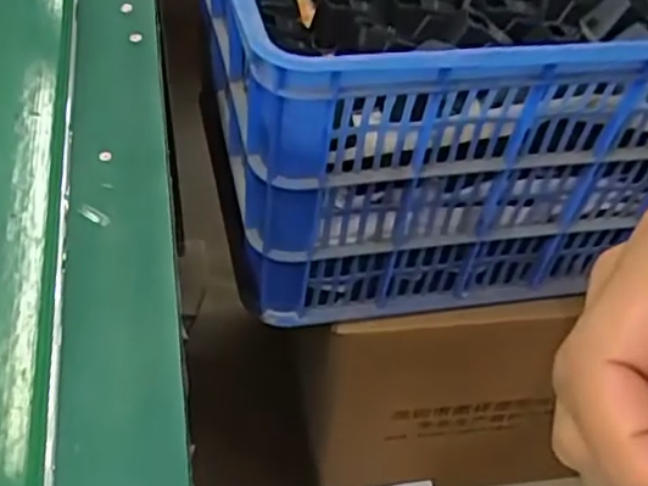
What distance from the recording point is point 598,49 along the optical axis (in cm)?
56.1

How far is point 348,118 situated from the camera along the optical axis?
1.882ft

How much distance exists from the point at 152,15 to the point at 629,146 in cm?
41.1

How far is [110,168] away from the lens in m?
0.393

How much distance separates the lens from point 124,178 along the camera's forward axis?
0.389 metres

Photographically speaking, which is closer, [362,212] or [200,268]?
[362,212]

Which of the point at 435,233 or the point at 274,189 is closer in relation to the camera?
the point at 274,189

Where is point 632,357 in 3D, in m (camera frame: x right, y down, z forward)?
(0.065, 0.025, 0.167)

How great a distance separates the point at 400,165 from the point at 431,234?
0.098 m

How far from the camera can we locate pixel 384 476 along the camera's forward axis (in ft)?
3.276

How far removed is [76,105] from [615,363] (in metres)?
0.352

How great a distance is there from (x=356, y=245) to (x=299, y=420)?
0.420m

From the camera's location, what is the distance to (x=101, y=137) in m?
0.407

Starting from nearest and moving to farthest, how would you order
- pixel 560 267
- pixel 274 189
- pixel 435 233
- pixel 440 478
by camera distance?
pixel 274 189
pixel 435 233
pixel 560 267
pixel 440 478

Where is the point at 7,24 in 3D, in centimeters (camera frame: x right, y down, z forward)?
(-34.8, -23.8, 82.1)

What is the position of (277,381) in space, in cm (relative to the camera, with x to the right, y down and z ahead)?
(-6.6, 19.3, 103.8)

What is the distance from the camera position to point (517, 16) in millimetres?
712

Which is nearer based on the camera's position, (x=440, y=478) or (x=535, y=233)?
(x=535, y=233)

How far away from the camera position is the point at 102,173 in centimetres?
39.0

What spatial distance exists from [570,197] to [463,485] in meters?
0.511

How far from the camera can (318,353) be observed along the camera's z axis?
3.432ft

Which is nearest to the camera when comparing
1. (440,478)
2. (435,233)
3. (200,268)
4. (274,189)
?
(274,189)

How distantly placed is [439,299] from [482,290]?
45 millimetres
